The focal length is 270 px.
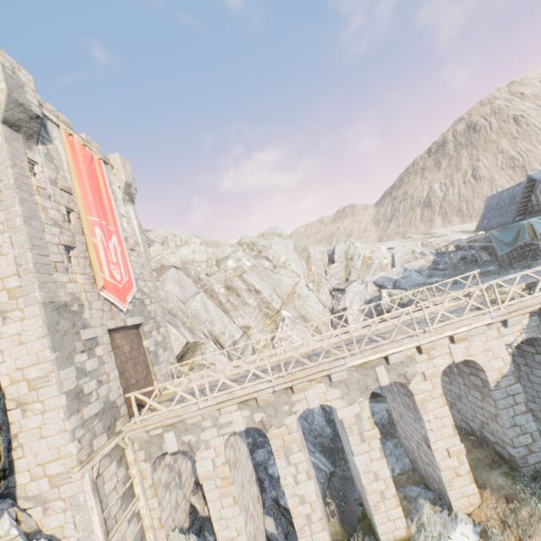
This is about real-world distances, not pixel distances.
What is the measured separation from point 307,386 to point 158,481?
7.25 m

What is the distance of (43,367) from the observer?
8.62 meters

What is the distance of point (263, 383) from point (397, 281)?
864 inches

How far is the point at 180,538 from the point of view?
9.93 m

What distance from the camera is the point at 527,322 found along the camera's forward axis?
1091 centimetres

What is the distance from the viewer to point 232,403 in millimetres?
10555

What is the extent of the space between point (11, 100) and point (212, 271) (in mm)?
20137

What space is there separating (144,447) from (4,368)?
566 cm

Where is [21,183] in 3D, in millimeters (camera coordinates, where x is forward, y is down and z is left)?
(9461, -3060, 8707)

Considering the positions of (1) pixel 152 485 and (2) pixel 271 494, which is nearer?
(1) pixel 152 485

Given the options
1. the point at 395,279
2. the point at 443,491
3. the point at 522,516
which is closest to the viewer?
the point at 522,516

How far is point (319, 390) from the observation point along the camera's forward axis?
10.8m

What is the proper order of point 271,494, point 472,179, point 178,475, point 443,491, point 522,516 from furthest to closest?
1. point 472,179
2. point 271,494
3. point 178,475
4. point 443,491
5. point 522,516

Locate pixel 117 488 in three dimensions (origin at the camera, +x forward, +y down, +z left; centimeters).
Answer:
(959, 772, 541)

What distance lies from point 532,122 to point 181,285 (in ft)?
338

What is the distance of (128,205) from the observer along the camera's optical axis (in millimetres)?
17375

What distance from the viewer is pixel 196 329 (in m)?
21.4

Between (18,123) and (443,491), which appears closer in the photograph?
(18,123)

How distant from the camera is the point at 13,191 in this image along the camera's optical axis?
9.12 meters

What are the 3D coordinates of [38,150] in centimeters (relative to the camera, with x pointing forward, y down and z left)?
(1081, -478, 928)

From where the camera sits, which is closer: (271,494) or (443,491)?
(443,491)

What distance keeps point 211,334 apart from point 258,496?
450 inches

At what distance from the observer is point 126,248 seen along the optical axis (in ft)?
50.1
